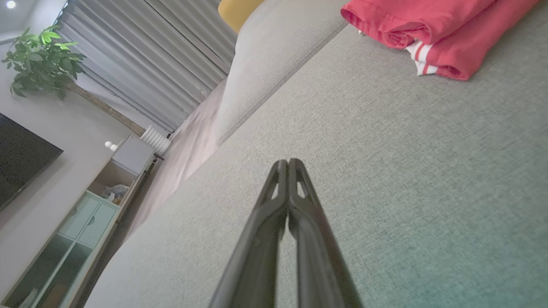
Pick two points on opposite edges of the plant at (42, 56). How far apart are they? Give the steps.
Actual span ≈ 72.1 cm
Edges: (41, 92), (44, 28)
Span in the image = √((44 − 41)² + (92 − 28)²) = 64 px
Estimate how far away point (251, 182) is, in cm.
27.2
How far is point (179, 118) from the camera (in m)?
4.016
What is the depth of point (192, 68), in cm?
364.7
